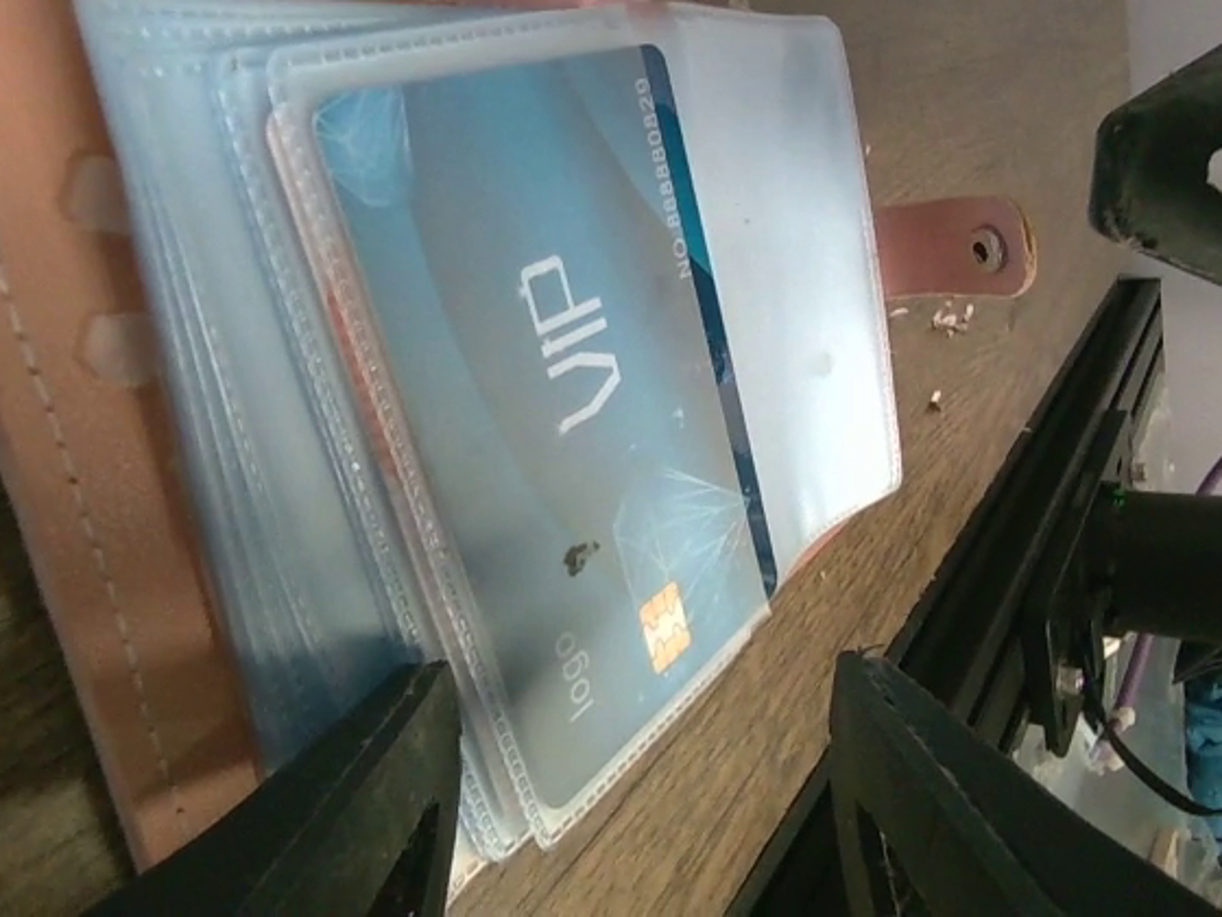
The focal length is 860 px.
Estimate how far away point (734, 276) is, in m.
0.13
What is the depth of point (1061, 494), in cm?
35.6
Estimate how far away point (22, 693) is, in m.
0.07
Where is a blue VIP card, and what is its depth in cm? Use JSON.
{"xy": [516, 197], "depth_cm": 9.9}
